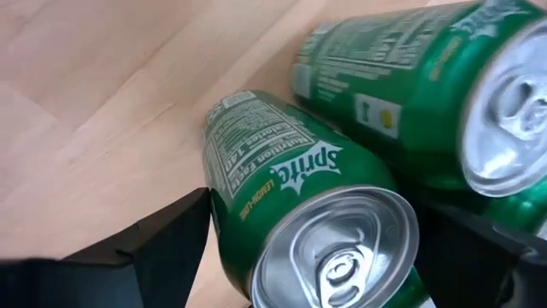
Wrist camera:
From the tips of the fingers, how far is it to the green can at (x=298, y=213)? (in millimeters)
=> Close to 35mm.
